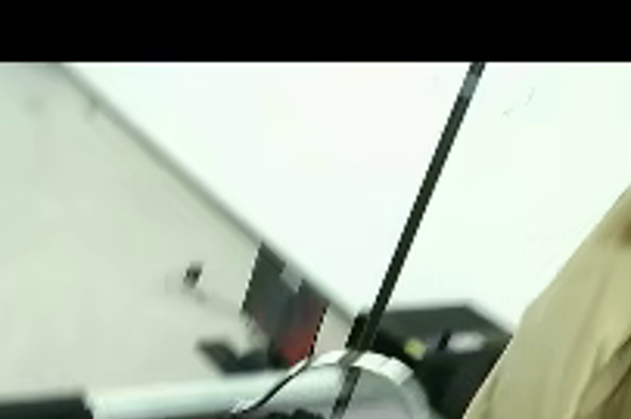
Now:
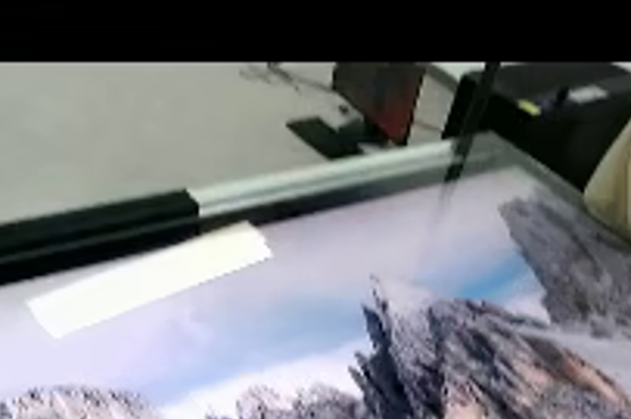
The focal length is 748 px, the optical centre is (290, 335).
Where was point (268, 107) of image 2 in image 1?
[180, 327]
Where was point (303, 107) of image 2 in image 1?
[214, 327]
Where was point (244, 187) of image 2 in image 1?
[141, 392]
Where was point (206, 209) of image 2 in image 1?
[102, 408]
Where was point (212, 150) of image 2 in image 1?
[121, 360]
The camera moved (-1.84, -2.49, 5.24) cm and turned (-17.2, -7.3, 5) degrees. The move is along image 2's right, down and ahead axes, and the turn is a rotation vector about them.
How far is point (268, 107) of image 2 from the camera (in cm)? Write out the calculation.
Match in image 1: (180, 327)
Lens distortion: small
Without the rotation = (180, 327) rotated by (17.2, 7.3, -5) degrees = (263, 102)
Parallax in x = 263 - 268 = -5 px, too small to triangulate
Depth by eye ≈ 208.8 cm
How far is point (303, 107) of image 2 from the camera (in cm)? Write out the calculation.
Match in image 1: (214, 327)
Lens distortion: small
Without the rotation = (214, 327) rotated by (17.2, 7.3, -5) degrees = (298, 98)
Parallax in y = 98 - 107 = -9 px, too small to triangulate
Depth by eye ≈ 212.2 cm
